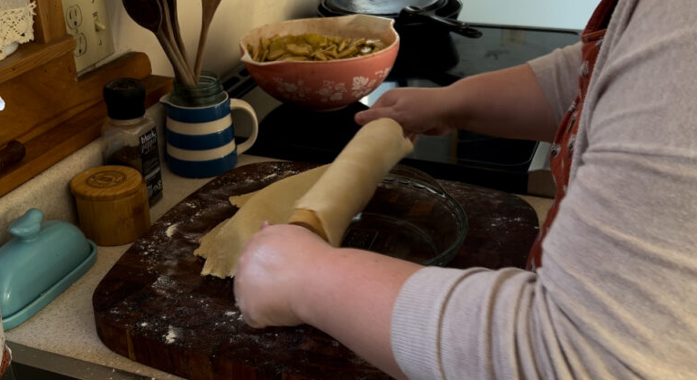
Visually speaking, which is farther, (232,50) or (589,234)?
(232,50)

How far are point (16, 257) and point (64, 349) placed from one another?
121 millimetres

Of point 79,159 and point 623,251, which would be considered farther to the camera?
point 79,159

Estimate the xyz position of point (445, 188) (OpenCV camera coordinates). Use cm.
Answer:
(14, 0, 112)

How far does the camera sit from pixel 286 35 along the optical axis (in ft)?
4.72

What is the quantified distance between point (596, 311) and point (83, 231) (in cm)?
72

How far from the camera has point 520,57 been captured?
1.64 metres

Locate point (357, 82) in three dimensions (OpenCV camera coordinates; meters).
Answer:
(0.01, -0.18, 1.29)

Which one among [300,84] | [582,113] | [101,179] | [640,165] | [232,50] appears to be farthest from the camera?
[232,50]

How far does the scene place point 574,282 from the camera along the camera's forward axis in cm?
51

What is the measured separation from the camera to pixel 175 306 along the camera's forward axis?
86 cm

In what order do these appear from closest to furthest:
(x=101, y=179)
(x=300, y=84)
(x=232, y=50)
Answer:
1. (x=101, y=179)
2. (x=300, y=84)
3. (x=232, y=50)

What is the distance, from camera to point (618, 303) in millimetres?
489

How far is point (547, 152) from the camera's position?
1206mm

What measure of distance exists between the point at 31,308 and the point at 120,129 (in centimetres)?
28

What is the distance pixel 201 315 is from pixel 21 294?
0.21m

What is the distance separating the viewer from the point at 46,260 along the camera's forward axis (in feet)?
2.92

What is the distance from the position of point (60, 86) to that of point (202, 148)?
0.76 feet

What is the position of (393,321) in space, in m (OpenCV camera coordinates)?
(0.03, 0.10, 0.59)

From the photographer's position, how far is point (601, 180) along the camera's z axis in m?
0.51

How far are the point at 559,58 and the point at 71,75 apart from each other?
2.13 ft

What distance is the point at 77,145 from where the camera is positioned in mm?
1035

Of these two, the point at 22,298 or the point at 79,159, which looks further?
the point at 79,159
